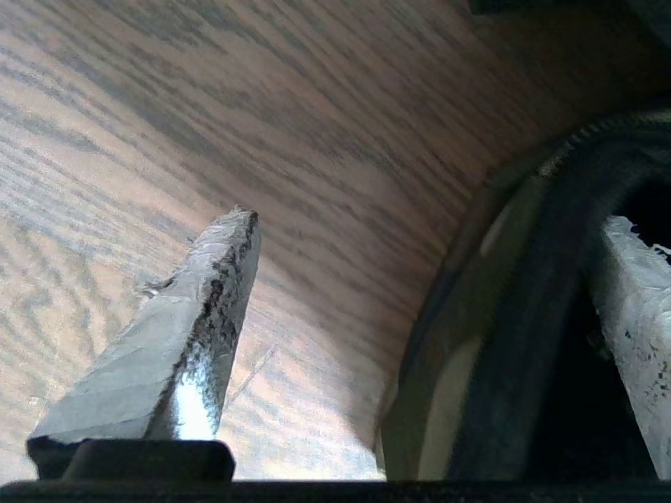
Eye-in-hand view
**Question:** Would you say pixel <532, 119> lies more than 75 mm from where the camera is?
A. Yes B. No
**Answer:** A

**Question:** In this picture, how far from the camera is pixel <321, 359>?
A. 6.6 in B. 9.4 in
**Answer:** B

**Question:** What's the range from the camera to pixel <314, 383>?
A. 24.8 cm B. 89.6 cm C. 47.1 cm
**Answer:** A

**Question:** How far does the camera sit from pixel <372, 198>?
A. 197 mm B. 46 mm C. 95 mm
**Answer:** A

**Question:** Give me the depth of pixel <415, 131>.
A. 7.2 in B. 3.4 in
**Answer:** A

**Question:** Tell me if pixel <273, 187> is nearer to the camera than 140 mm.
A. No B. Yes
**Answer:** A

